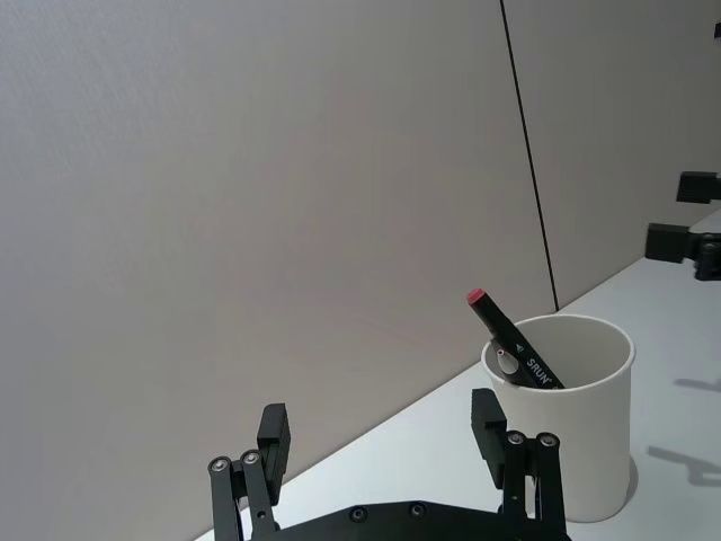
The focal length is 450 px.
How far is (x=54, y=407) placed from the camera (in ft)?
0.98

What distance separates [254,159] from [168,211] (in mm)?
75

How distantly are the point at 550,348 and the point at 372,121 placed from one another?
0.768 ft

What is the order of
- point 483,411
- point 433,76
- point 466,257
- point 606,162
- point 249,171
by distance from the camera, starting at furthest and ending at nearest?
point 606,162 → point 466,257 → point 433,76 → point 249,171 → point 483,411

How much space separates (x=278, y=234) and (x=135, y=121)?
0.423ft

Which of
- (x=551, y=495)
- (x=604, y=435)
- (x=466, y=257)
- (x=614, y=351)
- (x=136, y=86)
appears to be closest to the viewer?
(x=551, y=495)

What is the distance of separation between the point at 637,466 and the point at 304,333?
26.5 cm

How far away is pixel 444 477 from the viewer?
13.84 inches

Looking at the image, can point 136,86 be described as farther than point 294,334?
No

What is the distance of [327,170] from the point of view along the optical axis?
373 mm

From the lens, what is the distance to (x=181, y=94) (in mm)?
313

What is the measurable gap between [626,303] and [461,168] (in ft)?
0.84

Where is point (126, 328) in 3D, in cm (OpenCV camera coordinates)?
(-16.8, 4.7, 31.5)

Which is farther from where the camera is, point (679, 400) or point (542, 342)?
point (679, 400)

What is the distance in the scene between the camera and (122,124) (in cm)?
29.8

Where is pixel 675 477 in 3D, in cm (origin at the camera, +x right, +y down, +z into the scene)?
(20.9, 14.3, 29.4)

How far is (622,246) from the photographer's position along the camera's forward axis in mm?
575

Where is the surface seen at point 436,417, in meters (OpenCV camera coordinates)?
(0.069, 0.145, 0.415)

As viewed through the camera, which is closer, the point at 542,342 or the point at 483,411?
the point at 483,411

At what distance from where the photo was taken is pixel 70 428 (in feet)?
1.00

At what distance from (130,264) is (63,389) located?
95 mm

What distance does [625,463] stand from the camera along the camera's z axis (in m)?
0.27

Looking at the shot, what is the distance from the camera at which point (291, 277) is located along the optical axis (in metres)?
0.37
